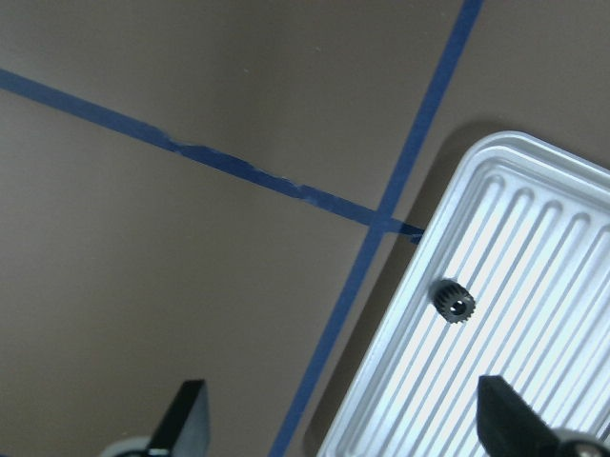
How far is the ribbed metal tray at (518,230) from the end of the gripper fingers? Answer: about 6.3 in
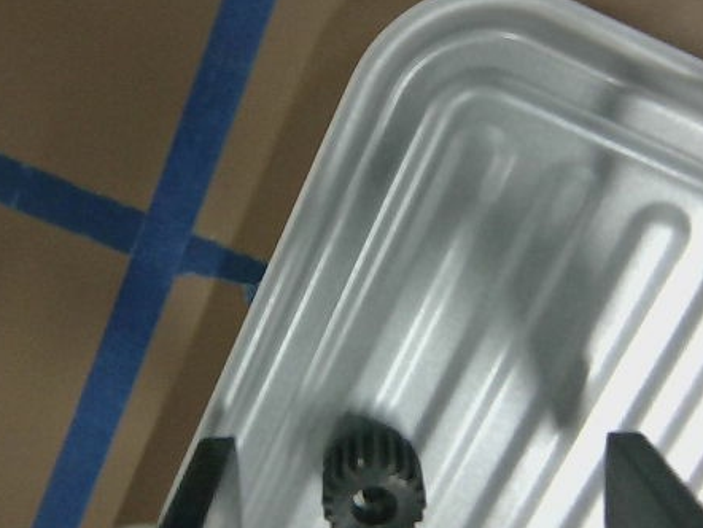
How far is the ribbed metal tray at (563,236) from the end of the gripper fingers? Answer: about 2.3 in
